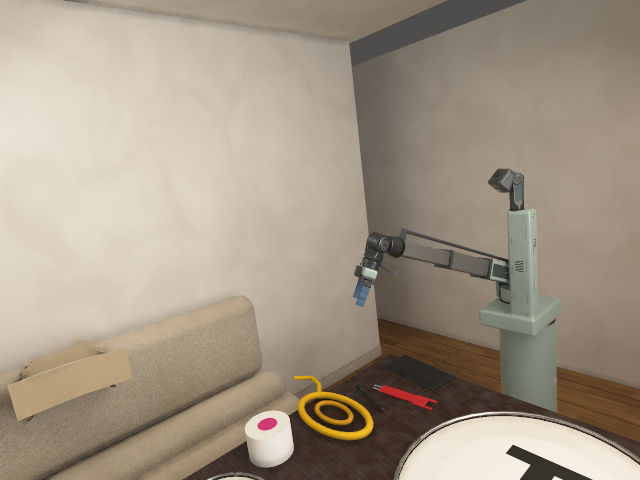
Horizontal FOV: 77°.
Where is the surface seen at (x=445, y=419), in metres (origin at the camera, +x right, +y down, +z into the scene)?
(0.437, 0.625, 1.399)

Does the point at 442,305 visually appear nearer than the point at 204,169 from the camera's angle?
No

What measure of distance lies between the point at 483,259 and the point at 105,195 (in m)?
1.88

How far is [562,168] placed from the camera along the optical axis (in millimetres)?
2717

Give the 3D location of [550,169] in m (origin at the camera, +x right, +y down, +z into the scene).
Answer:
(1.592, -0.487, 2.774)

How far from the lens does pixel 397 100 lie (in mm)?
3594

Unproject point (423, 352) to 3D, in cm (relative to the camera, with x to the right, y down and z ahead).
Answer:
(90.0, 97.9, 349.2)

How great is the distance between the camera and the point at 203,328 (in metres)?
2.17

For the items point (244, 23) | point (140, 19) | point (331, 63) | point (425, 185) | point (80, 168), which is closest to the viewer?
point (80, 168)

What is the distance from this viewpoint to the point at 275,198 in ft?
8.94

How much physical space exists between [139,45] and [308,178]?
4.284 ft

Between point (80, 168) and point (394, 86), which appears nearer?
point (80, 168)

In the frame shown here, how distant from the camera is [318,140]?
115.67 inches

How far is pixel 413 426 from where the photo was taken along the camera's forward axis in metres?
1.38

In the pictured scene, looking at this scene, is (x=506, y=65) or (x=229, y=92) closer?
(x=229, y=92)

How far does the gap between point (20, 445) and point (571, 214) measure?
330.9cm

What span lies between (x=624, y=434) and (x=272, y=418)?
2.15 meters

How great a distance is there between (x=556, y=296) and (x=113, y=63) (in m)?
3.19

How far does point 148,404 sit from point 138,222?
0.94 meters

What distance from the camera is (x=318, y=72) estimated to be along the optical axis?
2.90 meters

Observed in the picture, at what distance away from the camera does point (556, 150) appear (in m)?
2.72

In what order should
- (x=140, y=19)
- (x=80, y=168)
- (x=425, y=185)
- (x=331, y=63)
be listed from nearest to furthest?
(x=80, y=168) < (x=140, y=19) < (x=331, y=63) < (x=425, y=185)

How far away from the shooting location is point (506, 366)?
2.14m
